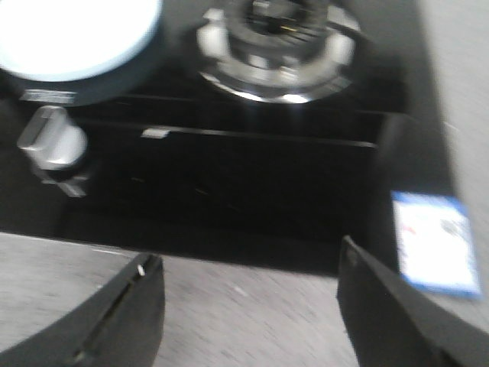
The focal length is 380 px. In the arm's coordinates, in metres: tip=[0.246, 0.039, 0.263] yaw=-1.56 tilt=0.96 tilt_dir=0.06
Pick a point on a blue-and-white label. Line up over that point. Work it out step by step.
Blue-and-white label: at (435, 241)
Where the gripper would land: (270, 357)
Gap right in the picture ≈ 0.120 m
Gap up in the picture ≈ 0.070 m
Picture right, in the arm's axes = (cos(yaw), sin(yaw)) = (cos(-1.56), sin(-1.56)) = (0.011, -1.000)
Picture up, in the arm's axes = (-sin(yaw), cos(yaw)) = (1.000, 0.011)
Move = gap right * picture right + gap up * picture up = 0.120 * (0.011, -1.000) + 0.070 * (1.000, 0.011) = (0.071, -0.119) m
New position = tip + move = (0.246, 0.039) + (0.071, -0.119) = (0.317, -0.080) m
Distance to move = sqrt(0.071^2 + (-0.119)^2) = 0.139 m
Lined up before the move (within 0.02 m)? 0.139 >= 0.02, so no
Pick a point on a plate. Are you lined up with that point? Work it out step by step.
Plate: at (69, 31)
Where the gripper would land: (270, 357)
Gap right in the picture ≈ -0.200 m
Gap up in the picture ≈ 0.324 m
Picture right, in the arm's axes = (cos(yaw), sin(yaw)) = (cos(-1.56), sin(-1.56)) = (0.011, -1.000)
Picture up, in the arm's axes = (-sin(yaw), cos(yaw)) = (1.000, 0.011)
Move = gap right * picture right + gap up * picture up = -0.200 * (0.011, -1.000) + 0.324 * (1.000, 0.011) = (0.322, 0.204) m
New position = tip + move = (0.246, 0.039) + (0.322, 0.204) = (0.568, 0.243) m
Distance to move = sqrt(0.322^2 + 0.204^2) = 0.381 m
Lined up (within 0.02 m)? 0.381 >= 0.02, so no
